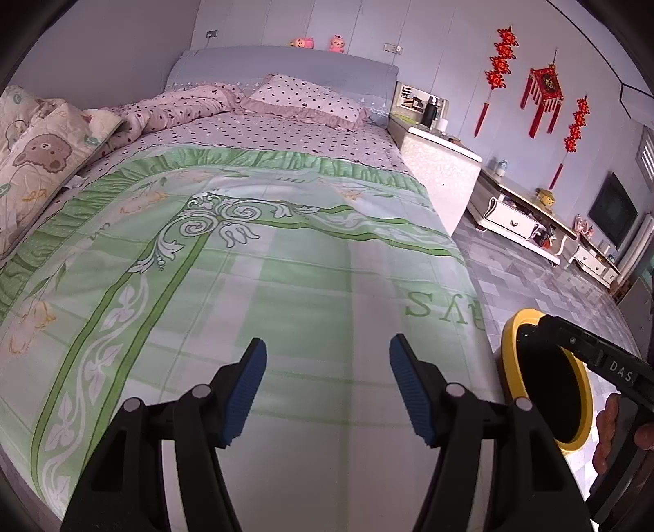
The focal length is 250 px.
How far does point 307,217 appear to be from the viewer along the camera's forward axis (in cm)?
45.1

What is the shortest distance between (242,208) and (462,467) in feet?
1.576

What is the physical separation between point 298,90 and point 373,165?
1.078 meters

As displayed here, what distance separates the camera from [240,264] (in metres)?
0.333

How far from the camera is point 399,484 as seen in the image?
6.38 inches

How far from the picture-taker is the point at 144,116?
0.724m

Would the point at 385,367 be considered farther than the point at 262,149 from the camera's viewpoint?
No

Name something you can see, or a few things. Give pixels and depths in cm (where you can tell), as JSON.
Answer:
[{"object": "grey tiled floor", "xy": [544, 282]}, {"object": "white bedside cabinet", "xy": [442, 172], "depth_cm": 112.2}, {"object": "green-and-white patterned bedspread", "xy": [262, 287], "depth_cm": 31.1}]

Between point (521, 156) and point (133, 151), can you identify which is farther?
point (521, 156)

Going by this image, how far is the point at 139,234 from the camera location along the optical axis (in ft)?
1.112

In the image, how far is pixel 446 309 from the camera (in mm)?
332

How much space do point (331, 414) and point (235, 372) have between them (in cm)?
15.7

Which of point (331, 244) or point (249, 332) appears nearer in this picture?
point (249, 332)

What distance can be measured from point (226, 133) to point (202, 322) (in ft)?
3.152

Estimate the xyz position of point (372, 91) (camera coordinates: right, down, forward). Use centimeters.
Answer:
(34.4, -142.9, 150.2)

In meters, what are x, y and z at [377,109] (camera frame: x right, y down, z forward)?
(0.376, -1.268, 1.554)

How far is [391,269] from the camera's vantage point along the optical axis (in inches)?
14.84

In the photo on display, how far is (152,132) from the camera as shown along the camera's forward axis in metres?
0.831
